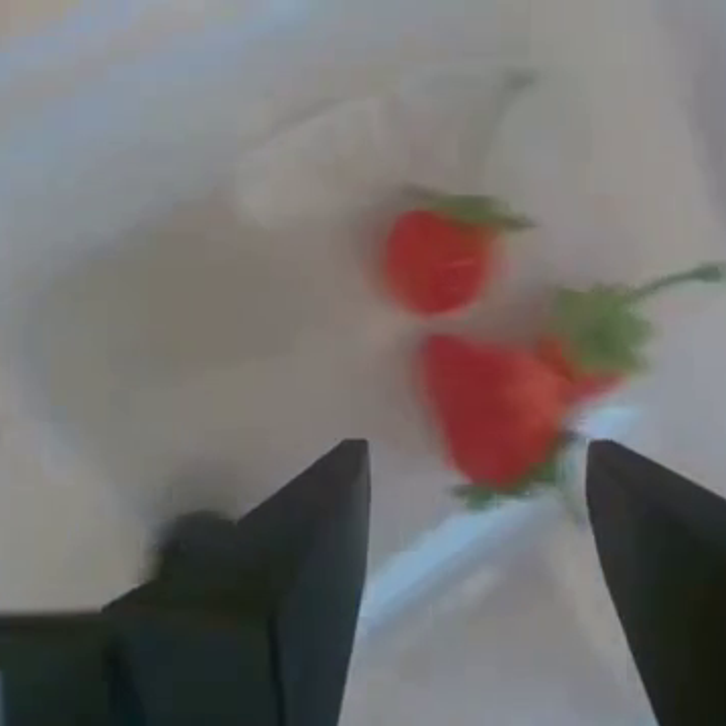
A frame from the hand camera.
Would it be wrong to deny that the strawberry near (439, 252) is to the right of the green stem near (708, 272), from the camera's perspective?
no
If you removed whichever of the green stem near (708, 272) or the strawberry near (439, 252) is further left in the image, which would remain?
the green stem
